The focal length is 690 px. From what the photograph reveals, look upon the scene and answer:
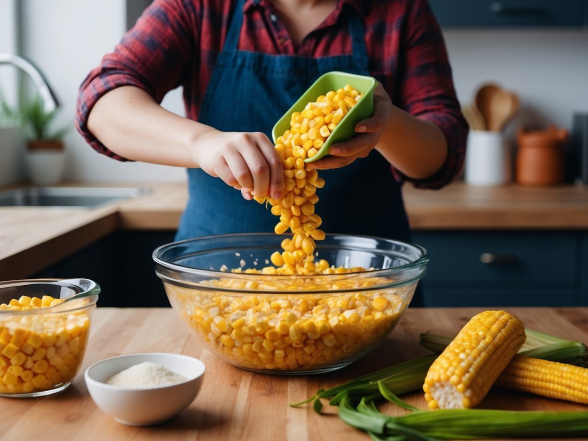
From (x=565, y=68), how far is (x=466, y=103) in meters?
0.45

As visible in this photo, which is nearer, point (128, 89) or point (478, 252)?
point (128, 89)

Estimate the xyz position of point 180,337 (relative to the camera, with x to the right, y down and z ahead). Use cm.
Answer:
(-19, 20, 116)

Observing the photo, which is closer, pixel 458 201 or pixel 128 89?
pixel 128 89

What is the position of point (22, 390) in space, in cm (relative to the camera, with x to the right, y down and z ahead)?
(-35, 22, 90)

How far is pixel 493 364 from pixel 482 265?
4.84 feet

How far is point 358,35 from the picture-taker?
160cm

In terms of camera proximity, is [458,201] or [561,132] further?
[561,132]

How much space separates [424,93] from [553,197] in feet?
3.77

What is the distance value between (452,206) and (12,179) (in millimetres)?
1835

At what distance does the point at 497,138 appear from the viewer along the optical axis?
2.86 meters

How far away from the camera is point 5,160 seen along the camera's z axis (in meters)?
2.85

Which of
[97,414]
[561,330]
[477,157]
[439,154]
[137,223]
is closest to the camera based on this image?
[97,414]

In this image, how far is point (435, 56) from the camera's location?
161 cm

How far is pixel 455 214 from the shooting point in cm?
224

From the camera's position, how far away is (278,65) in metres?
1.59

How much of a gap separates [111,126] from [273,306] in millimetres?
586

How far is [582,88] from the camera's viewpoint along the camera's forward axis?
9.96 ft

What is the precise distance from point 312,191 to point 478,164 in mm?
2003

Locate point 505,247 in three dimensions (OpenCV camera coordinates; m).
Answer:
(0.70, 0.09, 2.29)

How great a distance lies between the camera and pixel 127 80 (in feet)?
4.55

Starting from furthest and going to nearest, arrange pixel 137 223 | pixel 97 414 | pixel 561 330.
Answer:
pixel 137 223 → pixel 561 330 → pixel 97 414

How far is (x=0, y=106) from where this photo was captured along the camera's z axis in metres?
2.94
